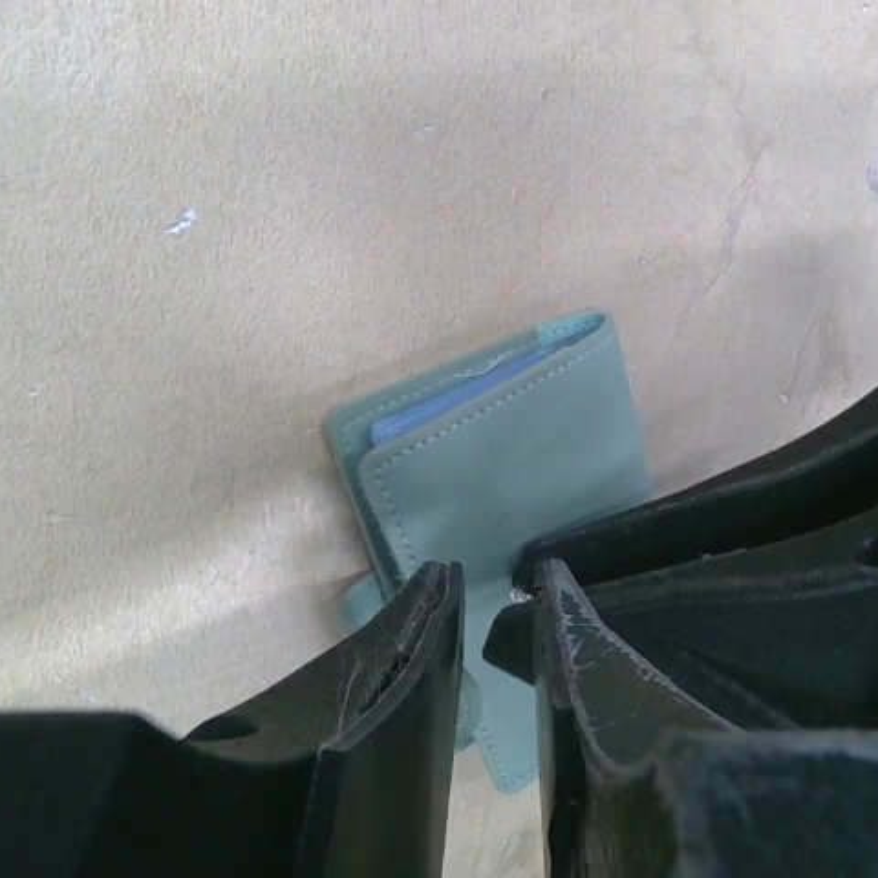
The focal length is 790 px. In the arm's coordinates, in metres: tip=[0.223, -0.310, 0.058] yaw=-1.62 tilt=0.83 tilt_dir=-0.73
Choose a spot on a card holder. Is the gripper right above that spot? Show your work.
Card holder: at (485, 452)
Going straight down, the gripper lands at: (419, 532)
Offset right in the image ~ 0.017 m
Offset up in the image ~ 0.016 m
Image right, in the arm's axes = (cos(yaw), sin(yaw)) = (cos(-1.62), sin(-1.62)) = (-0.049, -0.999)
Image up, in the arm's axes = (-sin(yaw), cos(yaw)) = (0.999, -0.049)
Move = offset right * image right + offset up * image up = 0.017 * (-0.049, -0.999) + 0.016 * (0.999, -0.049) = (0.015, -0.018) m
Target = tip + move = (0.223, -0.310) + (0.015, -0.018) = (0.238, -0.328) m
Distance to move = sqrt(0.015**2 + (-0.018)**2) = 0.023 m
Lined up (within 0.02 m)? 0.023 >= 0.02, so no
